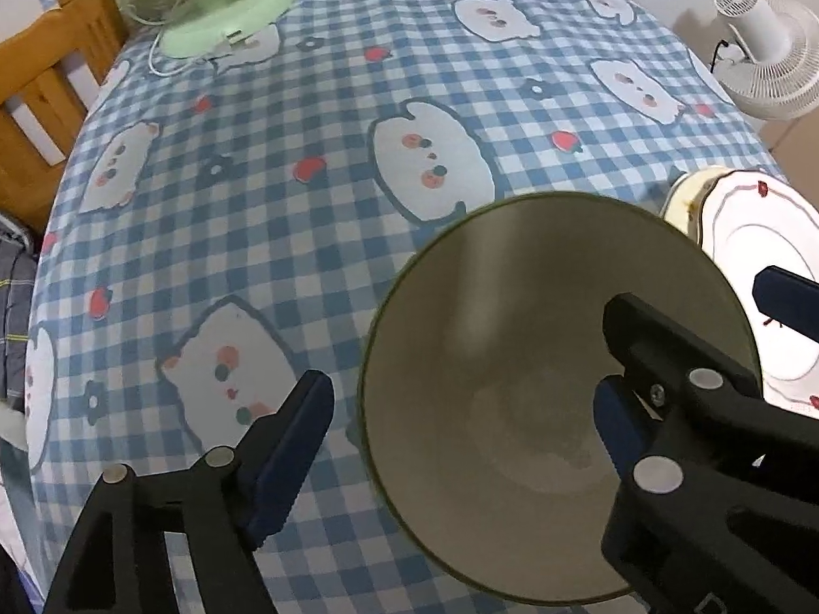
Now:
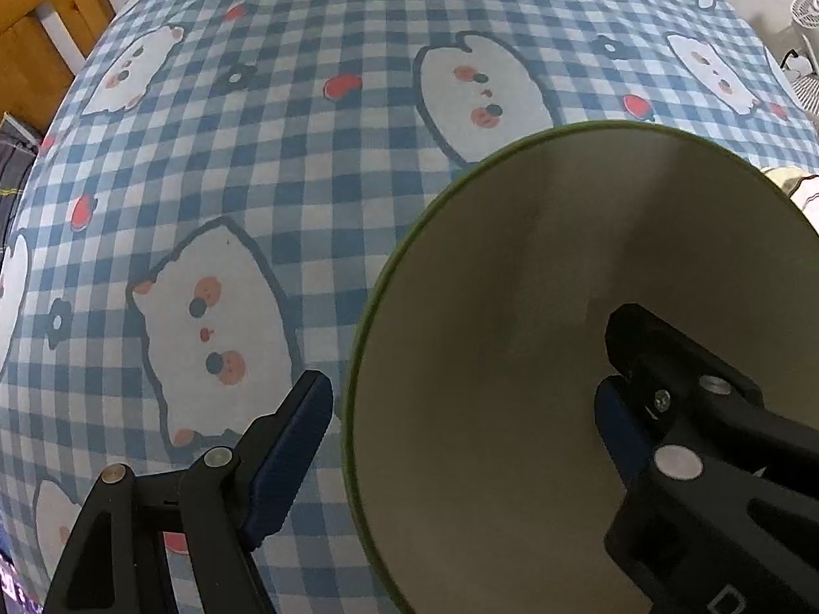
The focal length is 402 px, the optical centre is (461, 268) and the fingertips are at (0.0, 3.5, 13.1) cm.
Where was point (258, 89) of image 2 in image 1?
[238, 178]
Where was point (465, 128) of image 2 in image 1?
[418, 191]
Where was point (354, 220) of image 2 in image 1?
[339, 284]
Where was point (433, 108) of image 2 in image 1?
[389, 177]
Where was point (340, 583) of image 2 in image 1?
[373, 580]
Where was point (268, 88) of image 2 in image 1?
[246, 177]
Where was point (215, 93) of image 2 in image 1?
[200, 185]
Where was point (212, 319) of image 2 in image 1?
[235, 380]
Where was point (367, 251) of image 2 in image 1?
[353, 308]
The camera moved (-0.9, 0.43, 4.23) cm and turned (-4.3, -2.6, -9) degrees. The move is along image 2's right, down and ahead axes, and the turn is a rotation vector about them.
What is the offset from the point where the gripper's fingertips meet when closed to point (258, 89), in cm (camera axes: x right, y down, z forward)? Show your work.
In image 1: (238, 178)
Lens distortion: too large to triangulate
Depth by eye: about 20.2 cm
Right of the camera: about -12.2 cm
Down from the camera: about -10.8 cm
Offset = (right, down, depth) - fingertips = (-12.2, -10.8, 20.2) - (0.0, 3.5, 13.1) = (-12.2, -14.3, 7.1) cm
If I closed now, would that point be between the fingertips? no
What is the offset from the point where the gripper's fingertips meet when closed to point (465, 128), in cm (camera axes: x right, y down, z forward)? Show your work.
In image 1: (418, 191)
Lens distortion: too large to triangulate
Depth by eye: about 20.5 cm
Right of the camera: about 0.2 cm
Down from the camera: about -7.5 cm
Offset = (right, down, depth) - fingertips = (0.2, -7.5, 20.5) - (0.0, 3.5, 13.1) = (0.2, -11.0, 7.4) cm
If I closed now, would that point be between the fingertips? no
